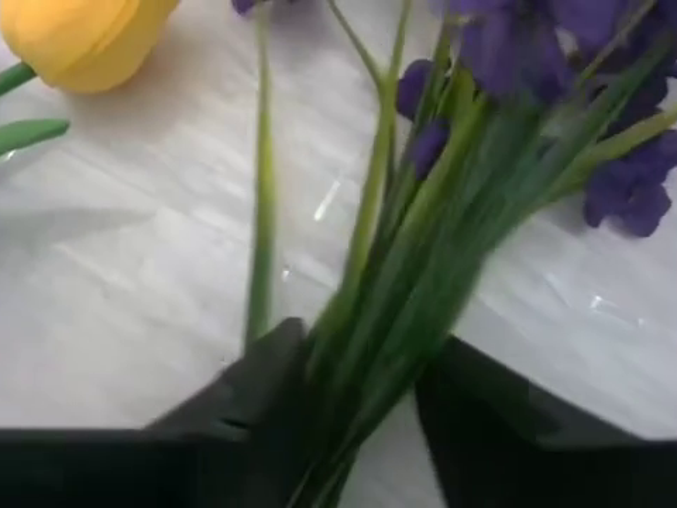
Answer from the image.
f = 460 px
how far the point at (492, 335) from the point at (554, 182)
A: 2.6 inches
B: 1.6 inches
B

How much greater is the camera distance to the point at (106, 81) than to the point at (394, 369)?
0.8 inches

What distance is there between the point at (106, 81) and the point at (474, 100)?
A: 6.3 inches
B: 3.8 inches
B

